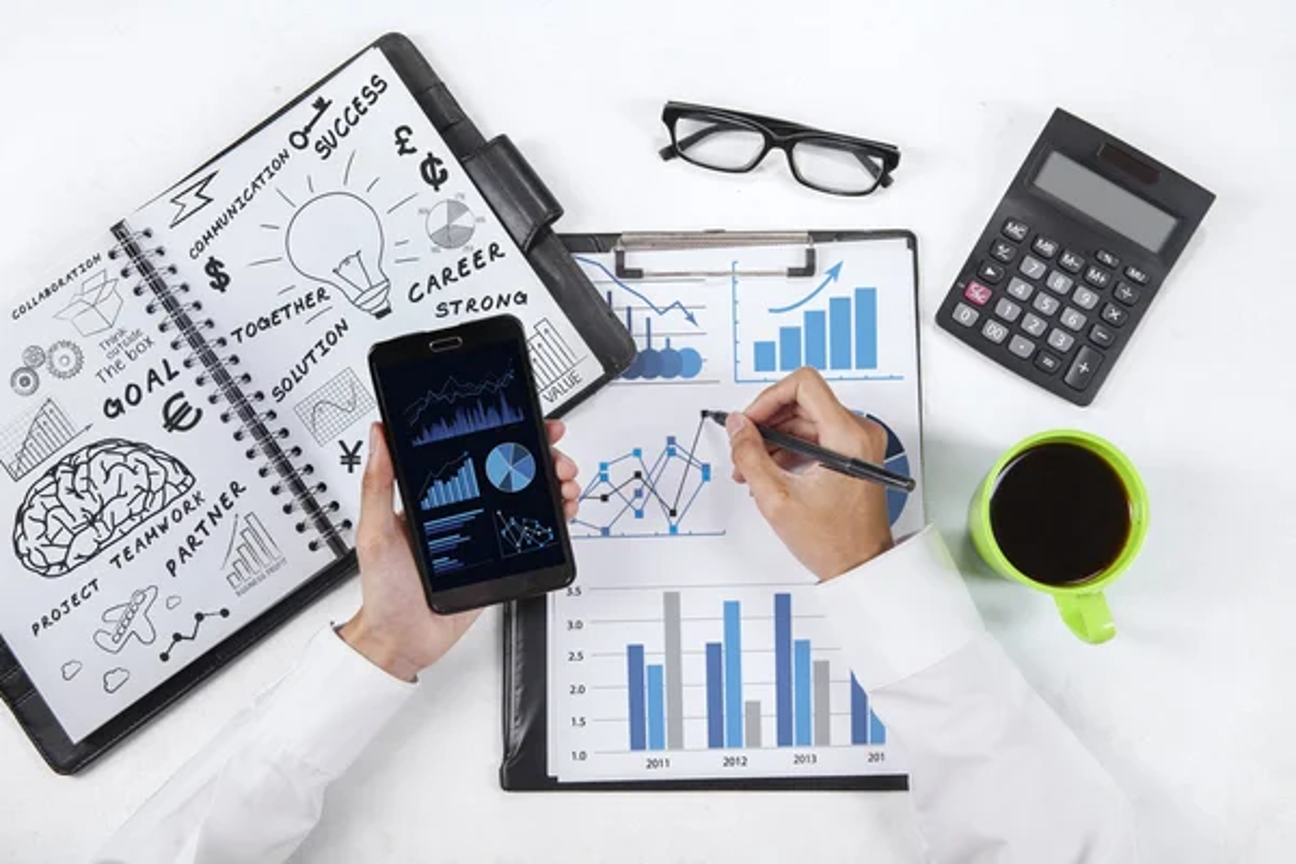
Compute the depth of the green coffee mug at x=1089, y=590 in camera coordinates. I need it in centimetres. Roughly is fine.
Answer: The depth is 91cm.
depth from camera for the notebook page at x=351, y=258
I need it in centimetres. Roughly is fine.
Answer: Somewhere near 97cm.
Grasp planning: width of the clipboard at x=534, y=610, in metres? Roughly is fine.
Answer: Probably around 0.27m.
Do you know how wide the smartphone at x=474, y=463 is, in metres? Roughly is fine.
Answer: That'd be about 0.08m.
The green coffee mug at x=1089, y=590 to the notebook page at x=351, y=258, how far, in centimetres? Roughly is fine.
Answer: They're about 45cm apart.
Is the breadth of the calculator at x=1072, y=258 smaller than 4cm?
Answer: no
